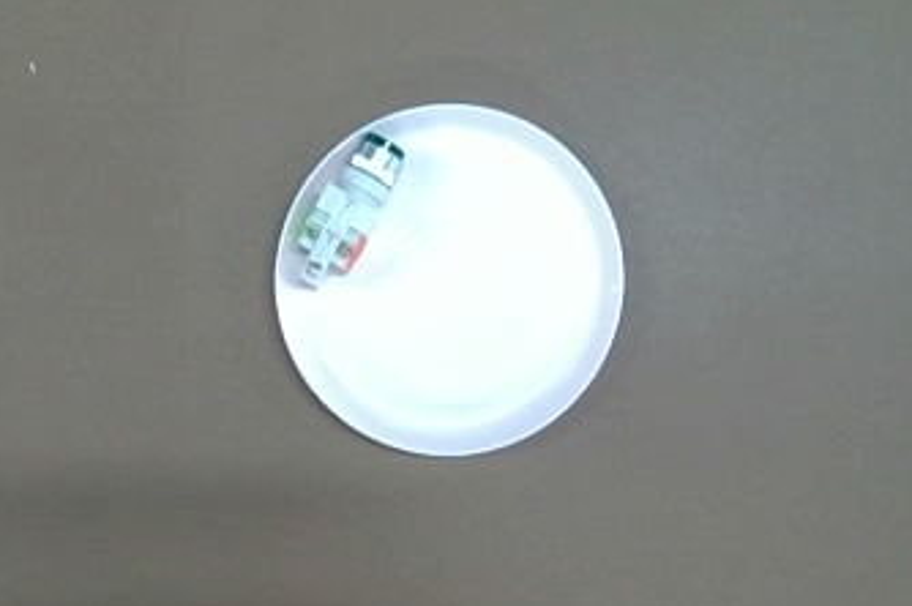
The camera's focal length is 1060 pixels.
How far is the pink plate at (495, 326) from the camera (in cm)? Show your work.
True size: about 18.9 cm
Opposite edges: (449, 105), (449, 457)
Size in the image = 457 - 105 = 352 px
Depth = focal length * true size / size in the image = 1060 * 18.9 / 352 = 56.9 cm
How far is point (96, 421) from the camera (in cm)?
59.2
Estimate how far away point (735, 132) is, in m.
0.569
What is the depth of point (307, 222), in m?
0.553
